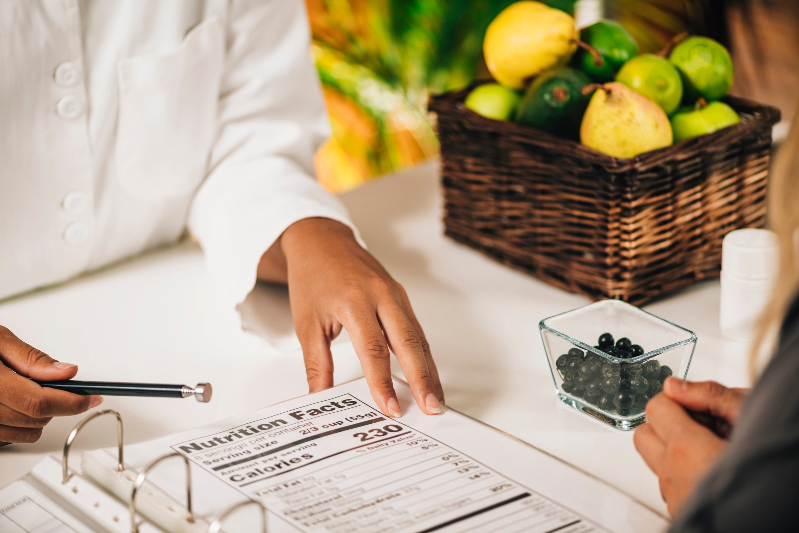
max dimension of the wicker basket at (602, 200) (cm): 29.4
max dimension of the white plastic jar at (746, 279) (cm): 9.4
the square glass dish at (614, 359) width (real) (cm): 9.5
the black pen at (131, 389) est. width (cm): 0.9
